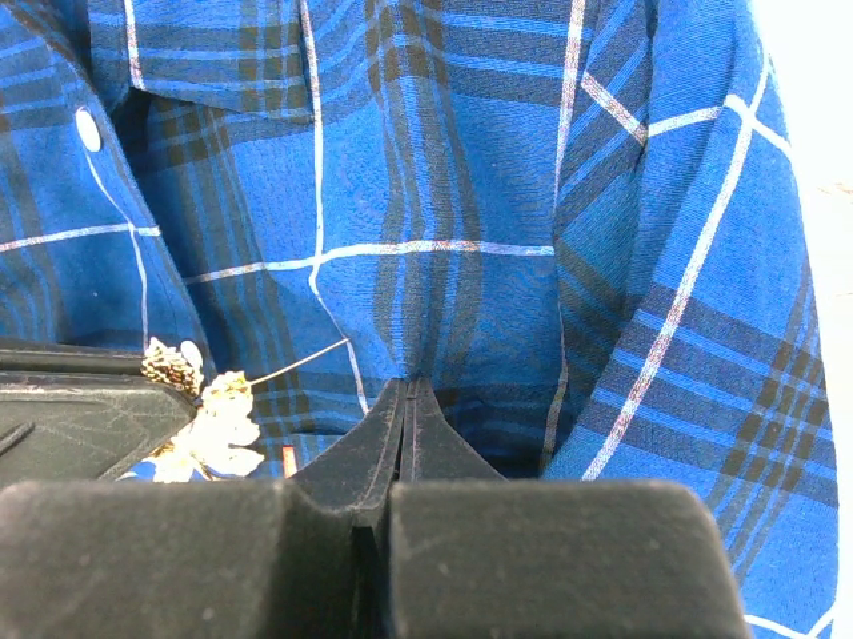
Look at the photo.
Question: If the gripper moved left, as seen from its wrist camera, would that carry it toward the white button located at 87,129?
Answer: Yes

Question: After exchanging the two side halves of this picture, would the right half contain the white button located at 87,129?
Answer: Yes

